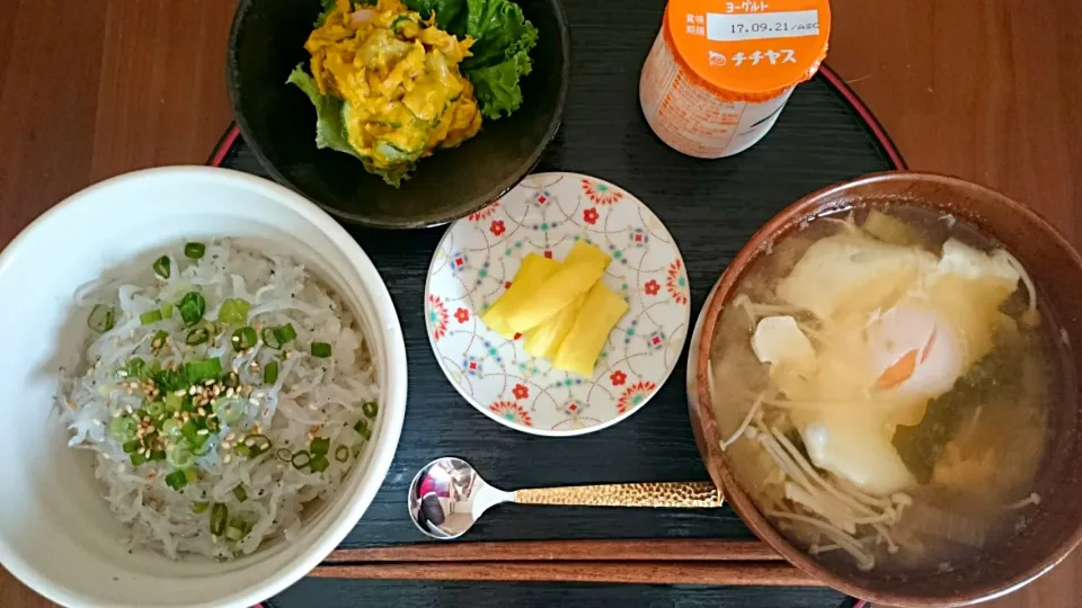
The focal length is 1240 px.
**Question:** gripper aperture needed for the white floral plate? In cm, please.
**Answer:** 9.8cm

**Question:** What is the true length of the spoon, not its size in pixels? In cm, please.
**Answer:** 10.9cm

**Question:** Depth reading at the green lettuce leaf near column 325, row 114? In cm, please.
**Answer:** 44.2cm

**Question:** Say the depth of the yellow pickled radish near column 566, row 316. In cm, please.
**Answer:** 45.9cm

